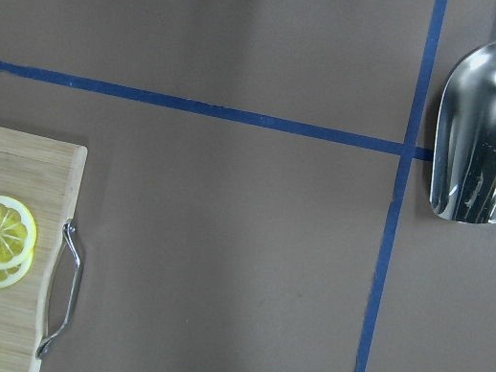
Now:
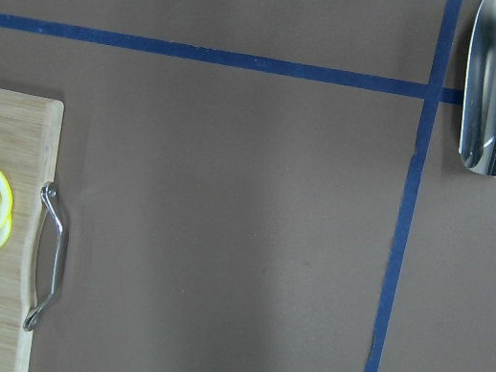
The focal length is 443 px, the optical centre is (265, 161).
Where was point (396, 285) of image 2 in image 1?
[377, 314]
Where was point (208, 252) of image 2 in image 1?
[212, 285]
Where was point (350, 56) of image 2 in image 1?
[340, 117]
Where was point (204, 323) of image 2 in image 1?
[205, 351]
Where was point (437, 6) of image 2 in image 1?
[410, 80]
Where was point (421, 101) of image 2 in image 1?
[398, 157]
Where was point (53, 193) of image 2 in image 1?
[73, 229]
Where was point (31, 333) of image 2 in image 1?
[40, 361]
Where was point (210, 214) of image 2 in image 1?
[215, 250]
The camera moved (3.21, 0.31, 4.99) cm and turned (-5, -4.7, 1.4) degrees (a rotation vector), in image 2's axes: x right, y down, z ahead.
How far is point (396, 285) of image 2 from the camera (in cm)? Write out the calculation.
In image 1: (377, 314)
Lens distortion: small
Without the rotation = (377, 314) rotated by (5, 4.7, -1.4) degrees = (416, 272)
Parallax in x = 416 - 396 = 20 px
Pixels from centre = 416 - 265 = 151 px
Depth = (focal length * move right - pixels from centre * move ahead) / parallax = (443 * 3.21 - 151 * 4.99) / 20 = (1422.03 - 753.49) / 20 = 668.54 / 20 = 33.4 cm
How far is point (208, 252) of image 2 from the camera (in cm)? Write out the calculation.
In image 1: (212, 285)
Lens distortion: small
Without the rotation = (212, 285) rotated by (5, 4.7, -1.4) degrees = (252, 244)
Parallax in x = 252 - 208 = 44 px
Pixels from centre = 252 - 265 = -13 px
Depth = (focal length * move right - pixels from centre * move ahead) / parallax = (443 * 3.21 - (-13) * 4.99) / 44 = (1422.03 - (-64.87)) / 44 = 1486.9 / 44 = 33.8 cm
